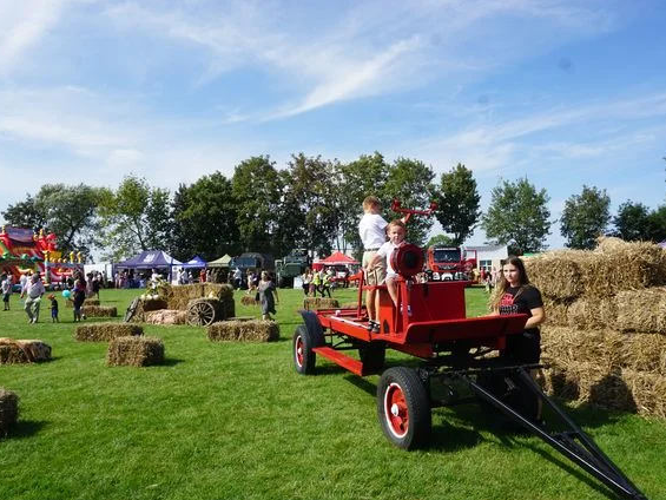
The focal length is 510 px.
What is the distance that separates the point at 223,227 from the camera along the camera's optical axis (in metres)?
65.8

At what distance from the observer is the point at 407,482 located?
4.18 metres

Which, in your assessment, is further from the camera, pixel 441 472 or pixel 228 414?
pixel 228 414

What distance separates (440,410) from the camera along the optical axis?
629cm

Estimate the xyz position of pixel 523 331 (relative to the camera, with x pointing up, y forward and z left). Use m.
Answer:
(-0.87, 5.43, -2.03)

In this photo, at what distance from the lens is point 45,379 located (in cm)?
835

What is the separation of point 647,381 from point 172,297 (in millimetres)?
15988

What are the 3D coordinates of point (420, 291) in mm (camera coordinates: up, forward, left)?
(-449, 5460, -936)

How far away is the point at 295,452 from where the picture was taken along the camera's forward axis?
4.95m

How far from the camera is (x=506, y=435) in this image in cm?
532

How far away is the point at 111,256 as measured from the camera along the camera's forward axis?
65.8 m

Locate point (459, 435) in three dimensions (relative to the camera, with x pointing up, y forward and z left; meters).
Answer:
(-1.94, 5.31, -1.31)

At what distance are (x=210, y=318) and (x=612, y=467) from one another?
525 inches

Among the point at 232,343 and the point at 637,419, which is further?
the point at 232,343

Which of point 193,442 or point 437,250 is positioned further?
point 437,250

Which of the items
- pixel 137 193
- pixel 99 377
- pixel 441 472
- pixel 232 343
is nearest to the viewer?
pixel 441 472

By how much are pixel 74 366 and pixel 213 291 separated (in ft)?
24.1

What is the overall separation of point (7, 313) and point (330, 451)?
858 inches

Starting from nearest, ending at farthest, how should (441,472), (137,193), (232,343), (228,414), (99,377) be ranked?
(441,472)
(228,414)
(99,377)
(232,343)
(137,193)

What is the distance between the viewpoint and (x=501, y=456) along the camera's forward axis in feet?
15.5

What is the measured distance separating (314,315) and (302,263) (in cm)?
3923

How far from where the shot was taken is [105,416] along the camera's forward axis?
6.18 m

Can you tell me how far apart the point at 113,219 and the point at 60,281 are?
18.4m
